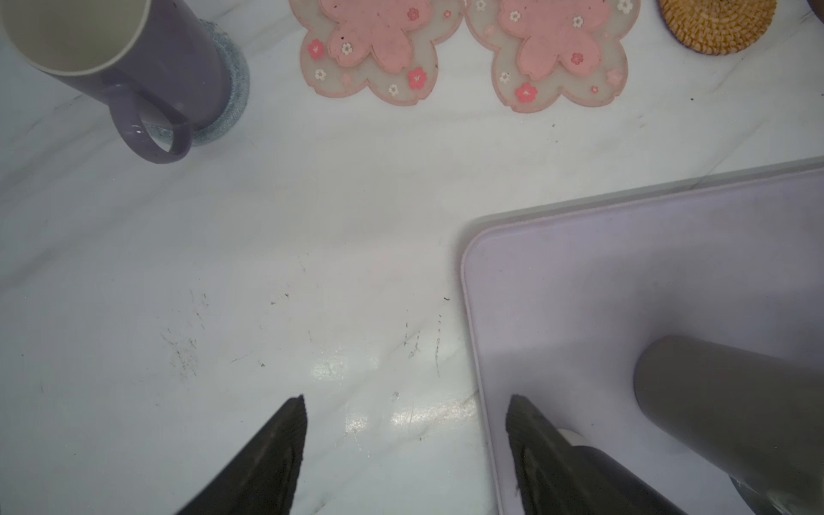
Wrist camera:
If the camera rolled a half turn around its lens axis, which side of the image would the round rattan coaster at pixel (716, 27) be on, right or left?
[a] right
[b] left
b

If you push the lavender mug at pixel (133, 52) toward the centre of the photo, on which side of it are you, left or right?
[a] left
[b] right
a

